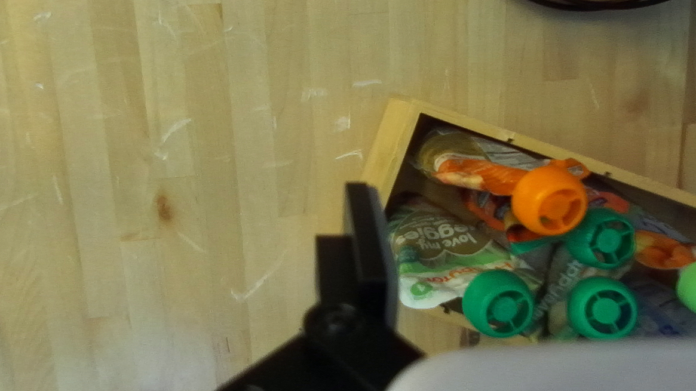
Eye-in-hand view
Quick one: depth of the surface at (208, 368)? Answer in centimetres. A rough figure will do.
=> about 46 centimetres
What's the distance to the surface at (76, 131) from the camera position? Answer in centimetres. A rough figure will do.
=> about 40 centimetres
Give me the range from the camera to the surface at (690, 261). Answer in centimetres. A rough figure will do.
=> about 36 centimetres
